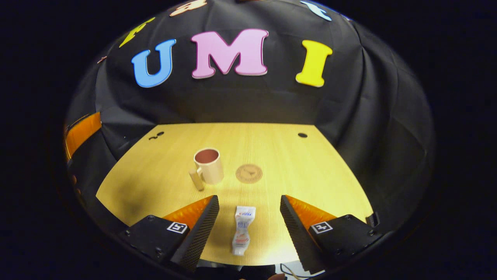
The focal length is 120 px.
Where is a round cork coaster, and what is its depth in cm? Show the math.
Pixel: (249, 171)
Endpoints: (235, 173), (262, 173)
Apparent size = 262 − 235 = 27 px
Real size ≈ 9.2 cm
Depth = focal length × real size ÷ apparent size = 120 × 9.2 ÷ 27 = 40.9 cm
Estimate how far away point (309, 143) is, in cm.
57.9
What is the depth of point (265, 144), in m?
0.565
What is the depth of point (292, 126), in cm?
71.1
